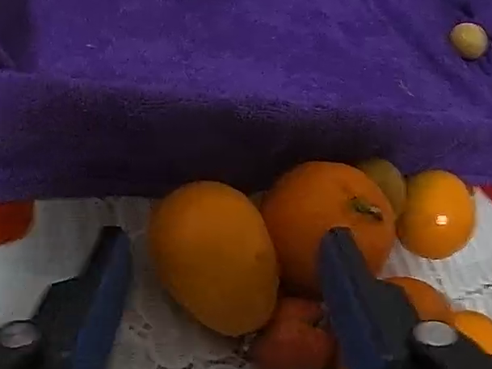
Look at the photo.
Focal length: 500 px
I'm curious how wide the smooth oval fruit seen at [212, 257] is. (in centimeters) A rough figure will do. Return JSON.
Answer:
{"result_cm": 3}
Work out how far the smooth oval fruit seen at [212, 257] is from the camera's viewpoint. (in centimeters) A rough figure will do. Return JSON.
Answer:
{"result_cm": 12}
